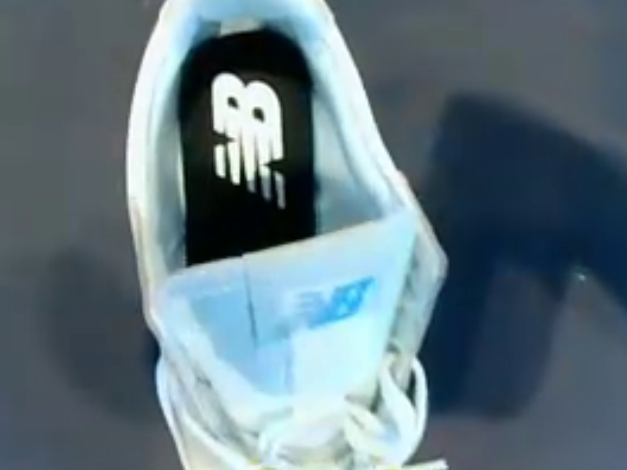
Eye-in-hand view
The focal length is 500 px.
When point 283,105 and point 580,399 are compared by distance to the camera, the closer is point 283,105.
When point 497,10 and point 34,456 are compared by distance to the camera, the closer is point 34,456.
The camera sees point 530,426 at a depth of 27 cm.
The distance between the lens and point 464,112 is 27 cm.
